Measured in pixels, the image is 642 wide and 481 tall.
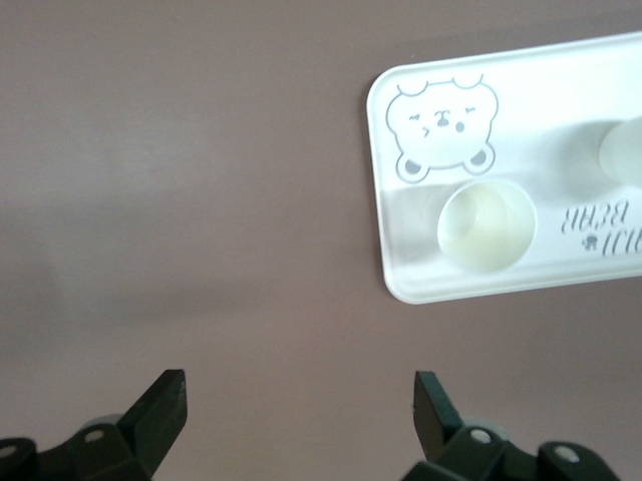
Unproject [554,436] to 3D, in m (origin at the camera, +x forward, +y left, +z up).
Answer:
(0.433, -0.258, -0.215)

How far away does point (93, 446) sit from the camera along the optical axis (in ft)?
0.33

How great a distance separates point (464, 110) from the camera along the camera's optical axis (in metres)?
0.36

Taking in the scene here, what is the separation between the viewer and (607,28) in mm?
343

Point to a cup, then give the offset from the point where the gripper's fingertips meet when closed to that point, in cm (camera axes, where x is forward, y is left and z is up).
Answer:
[487, 224], offset (21.5, -17.0, 8.2)

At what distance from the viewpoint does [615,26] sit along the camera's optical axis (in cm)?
34.2

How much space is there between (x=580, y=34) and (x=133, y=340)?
1.708 ft

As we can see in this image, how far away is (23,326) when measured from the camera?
0.41m

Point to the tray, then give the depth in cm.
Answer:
(405, 252), 38.5 cm

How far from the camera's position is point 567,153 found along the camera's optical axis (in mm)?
365

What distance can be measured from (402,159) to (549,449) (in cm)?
29.9

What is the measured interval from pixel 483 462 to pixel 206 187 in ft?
1.10

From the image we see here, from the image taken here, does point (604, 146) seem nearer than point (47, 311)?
Yes

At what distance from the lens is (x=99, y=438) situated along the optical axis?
103 mm

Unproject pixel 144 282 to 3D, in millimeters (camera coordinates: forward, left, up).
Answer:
(394, 182, -38)

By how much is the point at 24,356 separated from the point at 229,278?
24.1 cm

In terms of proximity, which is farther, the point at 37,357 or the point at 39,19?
the point at 37,357

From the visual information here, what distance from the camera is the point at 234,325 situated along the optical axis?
15.89 inches

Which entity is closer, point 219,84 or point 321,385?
point 219,84
